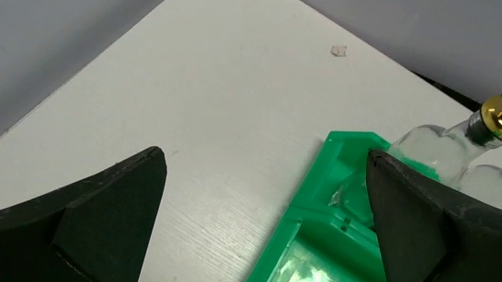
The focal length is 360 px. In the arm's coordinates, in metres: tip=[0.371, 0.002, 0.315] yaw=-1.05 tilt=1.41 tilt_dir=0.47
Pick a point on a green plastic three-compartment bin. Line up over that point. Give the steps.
Green plastic three-compartment bin: at (317, 281)
Where the gripper would land: (195, 259)
Error right in the picture: about 0.142 m
Error up in the picture: about -0.019 m
Picture right, in the arm's axes = (cos(yaw), sin(yaw)) = (cos(-1.05), sin(-1.05)) = (0.498, -0.867)
Picture up, in the arm's axes = (-sin(yaw), cos(yaw)) = (0.867, 0.498)
Move = error right * picture right + error up * picture up = 0.142 * (0.498, -0.867) + (-0.019) * (0.867, 0.498) = (0.054, -0.133) m
New position = tip + move = (0.371, 0.002) + (0.054, -0.133) = (0.425, -0.131) m
Distance to move = sqrt(0.054^2 + (-0.133)^2) = 0.144 m
Already lined up (within 0.02 m)? 0.144 >= 0.02, so no
